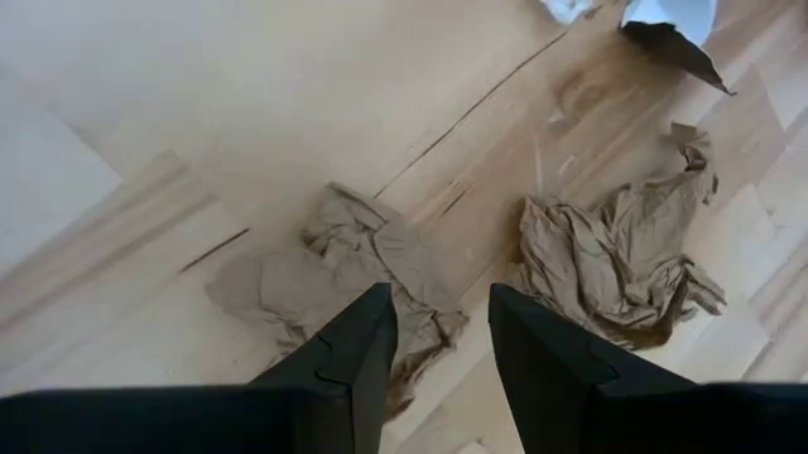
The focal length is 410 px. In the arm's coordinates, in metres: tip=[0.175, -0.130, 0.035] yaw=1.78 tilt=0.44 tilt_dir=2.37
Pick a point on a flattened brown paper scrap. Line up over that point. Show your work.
Flattened brown paper scrap: pixel (341, 264)
Going straight down, the gripper lands at: (397, 274)
Error right in the image ≈ -0.020 m
Error up in the image ≈ 0.005 m
Image right, in the arm's axes = (cos(yaw), sin(yaw)) = (cos(1.78), sin(1.78)) = (-0.208, 0.978)
Image up, in the arm's axes = (-sin(yaw), cos(yaw)) = (-0.978, -0.208)
Move = error right · image right + error up · image up = -0.020 · (-0.208, 0.978) + 0.005 · (-0.978, -0.208) = (-0.001, -0.021) m
New position = tip + move = (0.175, -0.130) + (-0.001, -0.021) = (0.174, -0.151) m
Length of the move = √((-0.001)² + (-0.021)²) = 0.021 m
Lined up already (within 0.02 m)? 0.021 ≥ 0.02, so no
